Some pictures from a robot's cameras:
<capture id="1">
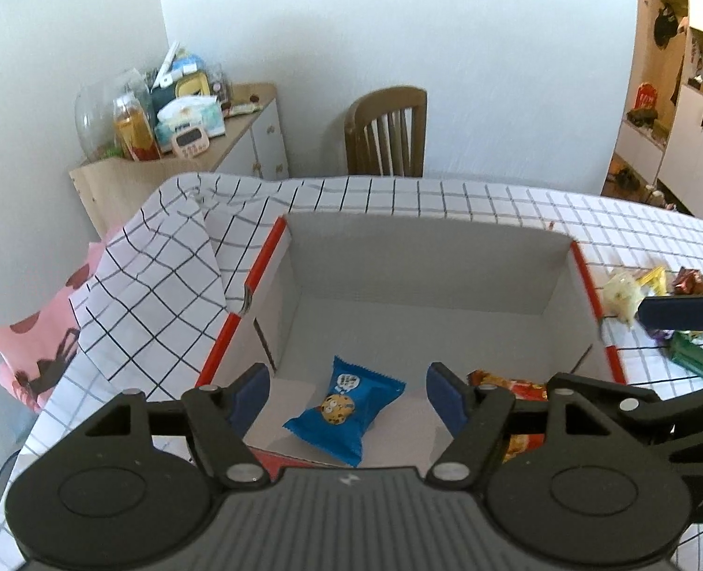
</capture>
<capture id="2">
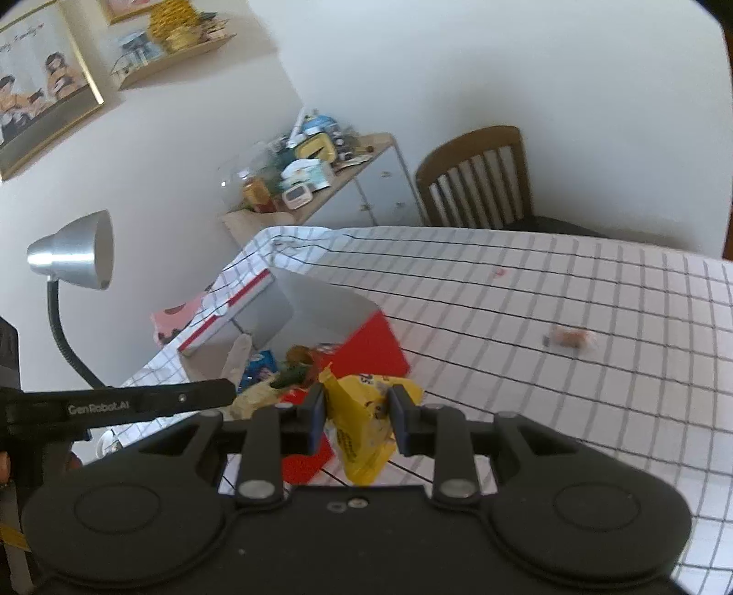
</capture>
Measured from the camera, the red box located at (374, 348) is 15.2 inches away.
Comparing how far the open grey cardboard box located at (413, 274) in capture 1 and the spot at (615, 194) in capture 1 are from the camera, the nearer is the open grey cardboard box located at (413, 274) in capture 1.
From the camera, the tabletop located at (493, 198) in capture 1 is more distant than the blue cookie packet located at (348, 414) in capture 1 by 10.5 inches.
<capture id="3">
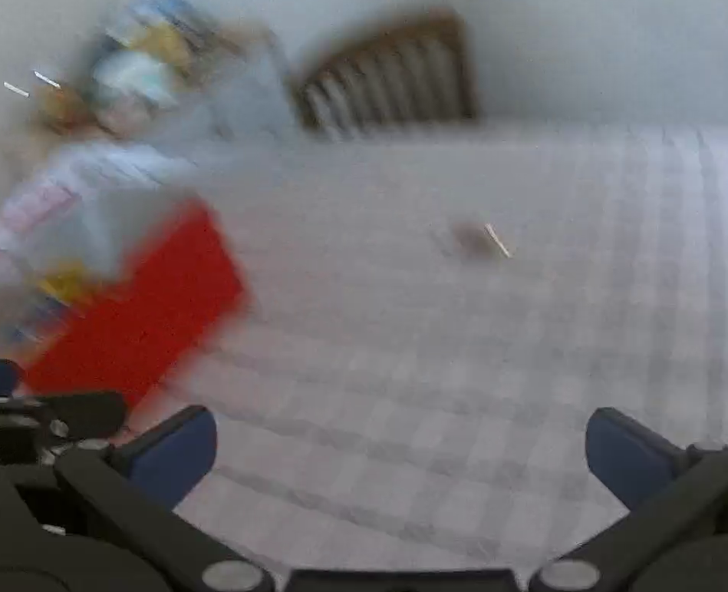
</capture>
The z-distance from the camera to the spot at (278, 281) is 20.8 inches.
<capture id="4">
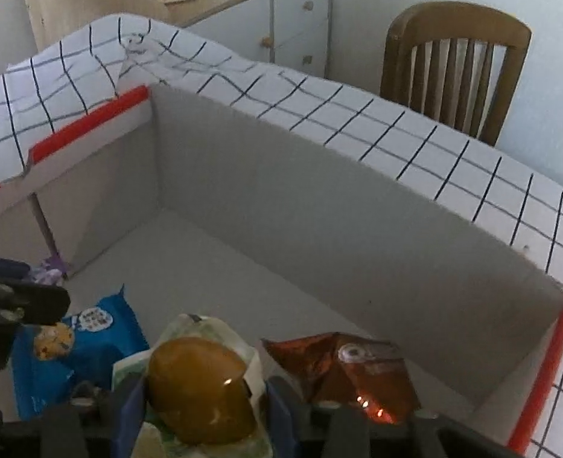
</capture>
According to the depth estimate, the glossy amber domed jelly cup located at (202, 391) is 4.8 inches from the camera.
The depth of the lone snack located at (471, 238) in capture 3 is 19.6 inches.
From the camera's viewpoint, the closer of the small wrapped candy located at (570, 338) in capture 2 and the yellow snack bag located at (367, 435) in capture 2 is the yellow snack bag.
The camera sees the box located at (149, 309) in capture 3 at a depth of 16.7 inches.
